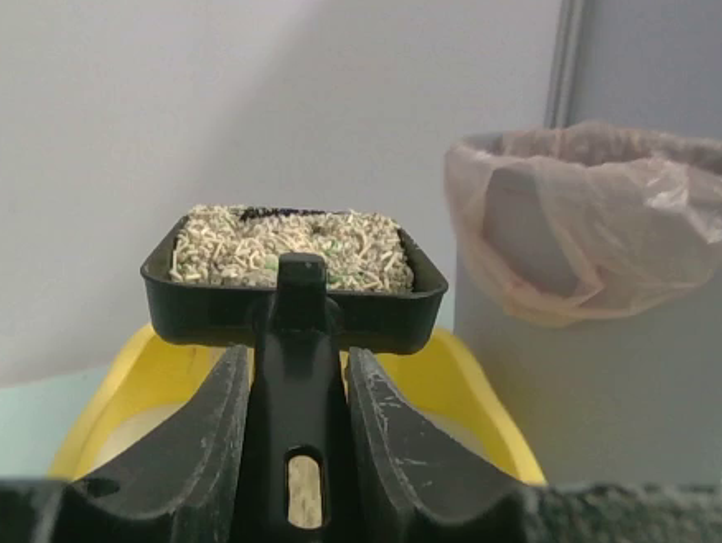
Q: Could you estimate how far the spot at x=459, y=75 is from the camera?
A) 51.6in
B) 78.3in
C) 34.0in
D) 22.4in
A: C) 34.0in
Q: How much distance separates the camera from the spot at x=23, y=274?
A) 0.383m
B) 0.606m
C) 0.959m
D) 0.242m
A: B) 0.606m
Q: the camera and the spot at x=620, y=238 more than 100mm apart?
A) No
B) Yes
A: B) Yes
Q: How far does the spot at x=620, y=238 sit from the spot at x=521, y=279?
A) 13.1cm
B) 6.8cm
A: B) 6.8cm
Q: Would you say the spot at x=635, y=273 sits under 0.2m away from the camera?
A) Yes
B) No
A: B) No
